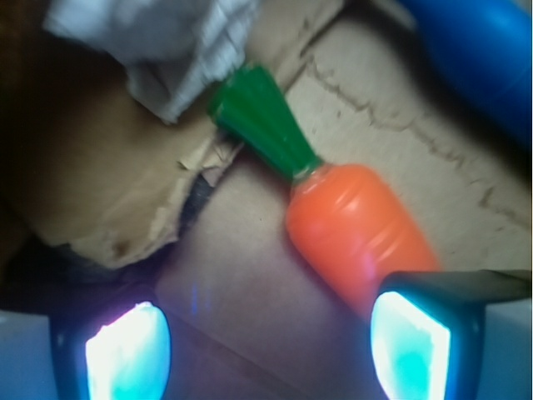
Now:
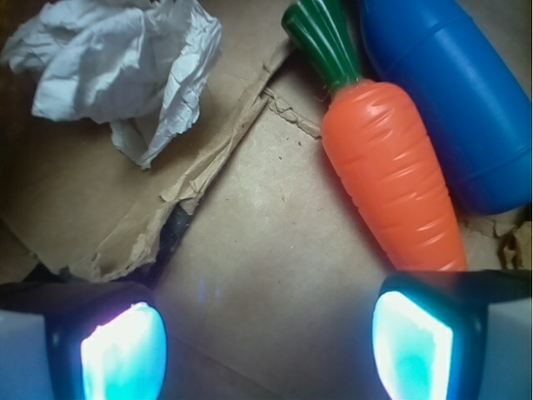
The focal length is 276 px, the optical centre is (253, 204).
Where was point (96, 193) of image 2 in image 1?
[101, 155]
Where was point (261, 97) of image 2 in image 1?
[300, 57]
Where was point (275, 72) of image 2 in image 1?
[320, 30]
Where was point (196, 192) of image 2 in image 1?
[222, 160]
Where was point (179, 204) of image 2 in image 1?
[201, 173]
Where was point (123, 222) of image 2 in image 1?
[133, 189]
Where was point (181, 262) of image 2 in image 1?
[198, 240]
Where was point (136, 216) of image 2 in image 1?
[149, 183]
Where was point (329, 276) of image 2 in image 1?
hidden
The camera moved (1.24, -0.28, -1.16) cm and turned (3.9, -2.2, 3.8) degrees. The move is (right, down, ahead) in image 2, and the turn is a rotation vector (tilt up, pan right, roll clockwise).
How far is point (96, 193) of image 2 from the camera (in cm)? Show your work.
In image 1: (101, 155)
Lens distortion: small
With the camera's turn undone = (101, 155) rotated by (-3.9, 2.2, -3.8) degrees = (114, 184)
Shift in x = 114 − 96 = 18 px
Pixels from centre = 114 − 253 = -139 px
Depth = (focal length × move right − pixels from centre × move ahead) ÷ shift = (276 × 1.24 − (-139) × (-1.16)) ÷ 18 = (342.24 − 161.24) ÷ 18 = 181 ÷ 18 = 10.1 cm
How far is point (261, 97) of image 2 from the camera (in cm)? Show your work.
In image 1: (300, 57)
Lens distortion: small
With the camera's turn undone = (300, 57) rotated by (-3.9, 2.2, -3.8) degrees = (300, 76)
Shift in x = 300 − 261 = 39 px
Pixels from centre = 300 − 253 = 47 px
Depth = (focal length × move right − pixels from centre × move ahead) ÷ shift = (276 × 1.24 − 47 × (-1.16)) ÷ 39 = (342.24 − (-54.52)) ÷ 39 = 396.76 ÷ 39 = 10.2 cm
